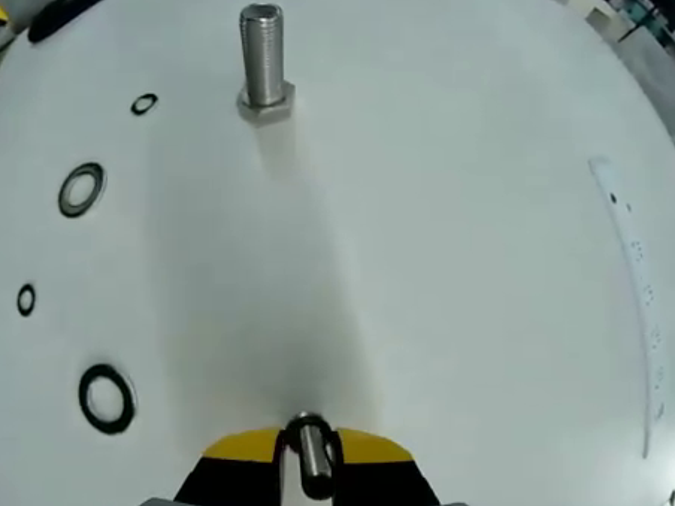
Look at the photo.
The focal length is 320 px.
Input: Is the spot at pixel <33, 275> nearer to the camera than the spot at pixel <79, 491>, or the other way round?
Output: the spot at pixel <79, 491>
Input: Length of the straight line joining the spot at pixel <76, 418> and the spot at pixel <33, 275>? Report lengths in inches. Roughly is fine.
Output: 3 inches
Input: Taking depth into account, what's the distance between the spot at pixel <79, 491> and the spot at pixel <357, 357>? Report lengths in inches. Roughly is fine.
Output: 7 inches
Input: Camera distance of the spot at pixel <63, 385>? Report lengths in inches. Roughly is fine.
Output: 4 inches
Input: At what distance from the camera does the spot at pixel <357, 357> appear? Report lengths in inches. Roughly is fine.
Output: 5 inches
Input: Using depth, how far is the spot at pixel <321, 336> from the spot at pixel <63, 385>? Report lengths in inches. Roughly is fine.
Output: 5 inches
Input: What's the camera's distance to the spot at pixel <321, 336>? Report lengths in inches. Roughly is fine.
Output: 5 inches
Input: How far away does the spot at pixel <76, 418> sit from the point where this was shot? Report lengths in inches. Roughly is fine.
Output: 4 inches
